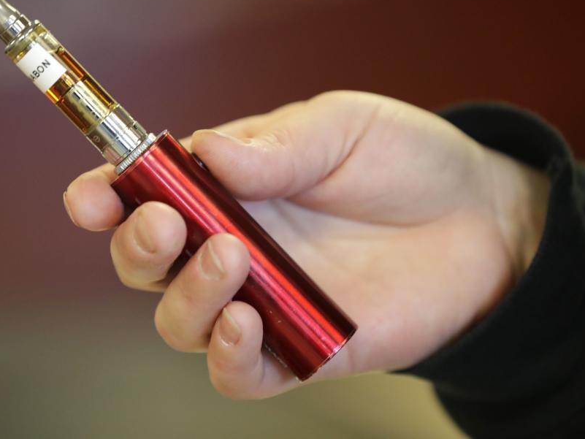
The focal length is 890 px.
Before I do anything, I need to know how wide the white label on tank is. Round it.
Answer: 1 cm
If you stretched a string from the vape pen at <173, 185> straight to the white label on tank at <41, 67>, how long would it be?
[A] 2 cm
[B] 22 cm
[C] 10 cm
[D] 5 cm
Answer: [D]
